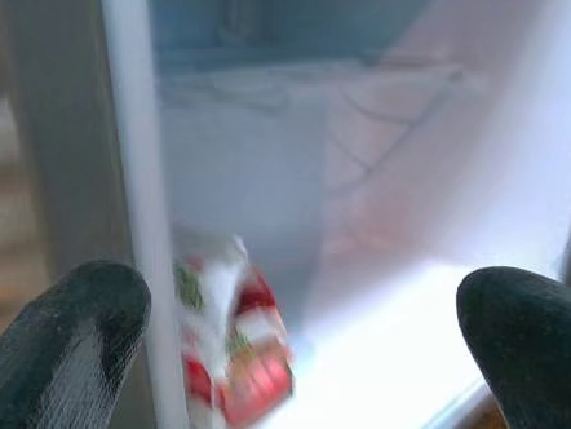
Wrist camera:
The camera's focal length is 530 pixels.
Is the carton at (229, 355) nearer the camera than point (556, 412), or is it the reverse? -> Point (556, 412)
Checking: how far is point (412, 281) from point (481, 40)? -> 22.2 cm
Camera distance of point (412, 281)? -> 49.2 cm
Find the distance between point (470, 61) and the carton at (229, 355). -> 35.0 cm
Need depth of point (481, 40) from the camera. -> 47.4 cm
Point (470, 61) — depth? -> 48.4 cm
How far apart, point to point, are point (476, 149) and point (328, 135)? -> 14.4 cm
